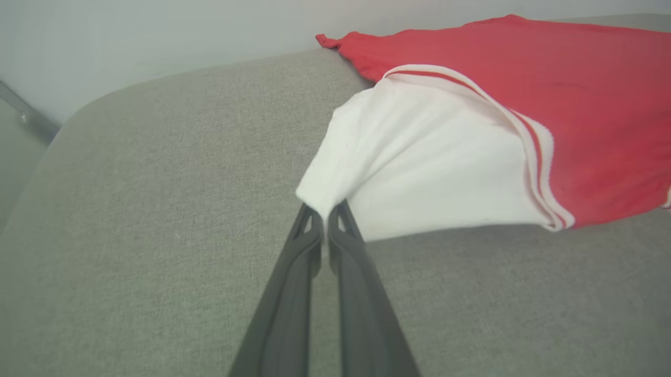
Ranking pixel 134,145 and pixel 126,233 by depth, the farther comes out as pixel 134,145.
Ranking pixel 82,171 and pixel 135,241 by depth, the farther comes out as pixel 82,171.
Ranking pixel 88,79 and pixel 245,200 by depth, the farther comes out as pixel 88,79.
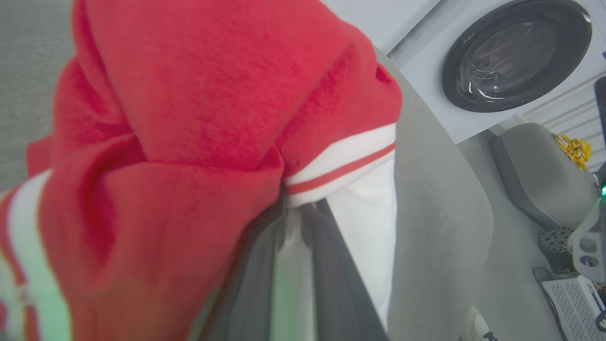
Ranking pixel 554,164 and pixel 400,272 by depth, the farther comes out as pixel 554,164.
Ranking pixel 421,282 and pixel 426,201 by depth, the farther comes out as pixel 426,201.
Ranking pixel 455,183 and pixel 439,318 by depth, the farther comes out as pixel 455,183.
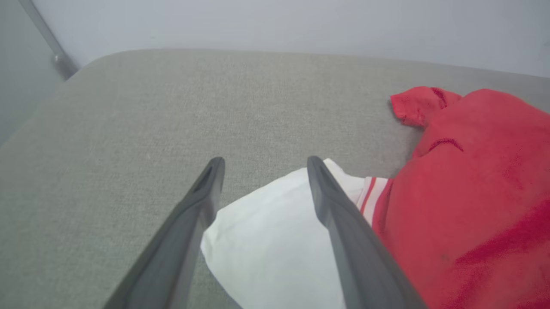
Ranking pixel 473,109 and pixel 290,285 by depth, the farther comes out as pixel 473,109.
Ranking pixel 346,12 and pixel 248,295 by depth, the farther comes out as pixel 346,12.
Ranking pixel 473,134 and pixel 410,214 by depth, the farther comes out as pixel 473,134.
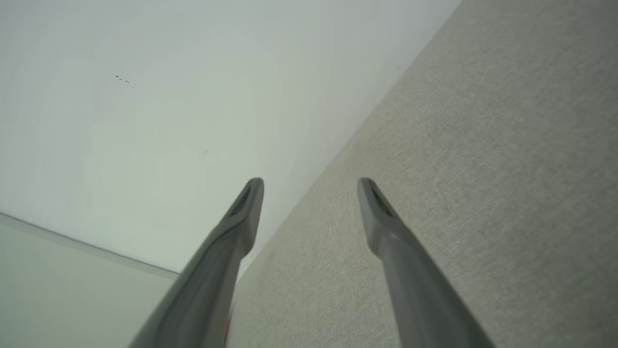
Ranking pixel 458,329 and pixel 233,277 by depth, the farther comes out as pixel 233,277.
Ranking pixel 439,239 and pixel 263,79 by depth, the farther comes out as pixel 263,79.
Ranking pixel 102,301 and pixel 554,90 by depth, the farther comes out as pixel 102,301.
